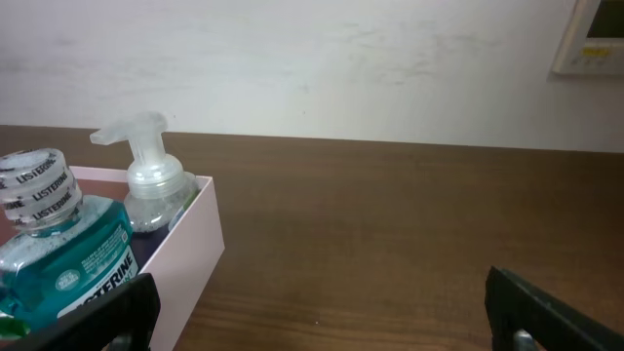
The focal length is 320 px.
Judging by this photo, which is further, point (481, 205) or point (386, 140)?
point (386, 140)

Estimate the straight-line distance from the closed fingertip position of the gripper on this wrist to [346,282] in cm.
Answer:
23.5

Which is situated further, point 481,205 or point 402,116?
point 402,116

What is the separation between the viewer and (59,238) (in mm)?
166

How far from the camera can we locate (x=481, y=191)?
466mm

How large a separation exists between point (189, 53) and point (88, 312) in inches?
23.31

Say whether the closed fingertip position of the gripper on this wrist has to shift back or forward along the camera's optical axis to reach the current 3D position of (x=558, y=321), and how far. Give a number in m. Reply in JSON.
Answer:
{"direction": "back", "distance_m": 0.029}

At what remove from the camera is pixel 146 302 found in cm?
8.8

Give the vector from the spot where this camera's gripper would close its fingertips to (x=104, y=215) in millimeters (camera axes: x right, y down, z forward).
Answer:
(-123, -10, 94)

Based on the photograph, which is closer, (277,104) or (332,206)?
(332,206)

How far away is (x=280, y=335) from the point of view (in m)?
0.264

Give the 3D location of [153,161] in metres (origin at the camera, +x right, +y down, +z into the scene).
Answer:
(-0.120, -0.010, 0.244)

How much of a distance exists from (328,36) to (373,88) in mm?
121

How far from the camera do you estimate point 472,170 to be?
52.4 centimetres

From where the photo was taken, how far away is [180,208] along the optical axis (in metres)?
0.261

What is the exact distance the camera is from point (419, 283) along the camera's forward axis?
1.031 feet

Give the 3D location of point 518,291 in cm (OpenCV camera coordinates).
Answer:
(5.3, 2.9, 7.9)

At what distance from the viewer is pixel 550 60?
52.4 cm

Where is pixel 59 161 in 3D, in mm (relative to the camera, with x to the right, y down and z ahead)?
(-129, -7, 161)

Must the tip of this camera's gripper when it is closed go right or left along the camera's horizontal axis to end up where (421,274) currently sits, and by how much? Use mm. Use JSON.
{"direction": "right", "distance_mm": 116}

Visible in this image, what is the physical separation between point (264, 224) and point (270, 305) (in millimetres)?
121

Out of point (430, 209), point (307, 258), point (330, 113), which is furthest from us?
point (330, 113)

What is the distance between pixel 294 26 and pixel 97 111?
0.448 metres

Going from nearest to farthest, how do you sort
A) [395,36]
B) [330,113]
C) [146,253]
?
1. [146,253]
2. [395,36]
3. [330,113]

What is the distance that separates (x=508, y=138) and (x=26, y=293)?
69.3cm

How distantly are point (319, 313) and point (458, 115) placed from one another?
46.6 cm

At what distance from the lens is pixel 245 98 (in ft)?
1.996
